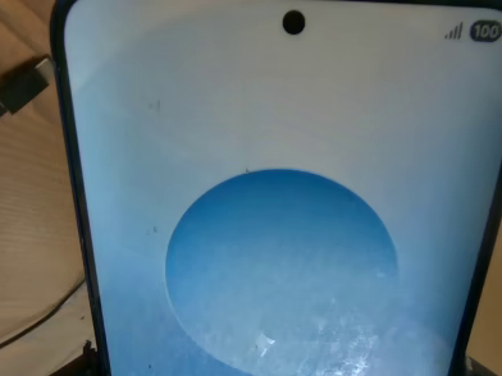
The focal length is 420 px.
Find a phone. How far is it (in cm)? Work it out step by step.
Position in the image: (293, 129)
Opposite edges: (80, 230), (496, 230)
Span in the image = 496 - 80 = 416 px
Actual span ≈ 7.7 cm
Distance = focal length · actual span / span in the image = 420 · 7.7 / 416 = 7.8 cm
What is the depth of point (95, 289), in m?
0.08
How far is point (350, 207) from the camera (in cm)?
7.5
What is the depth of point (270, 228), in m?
0.08
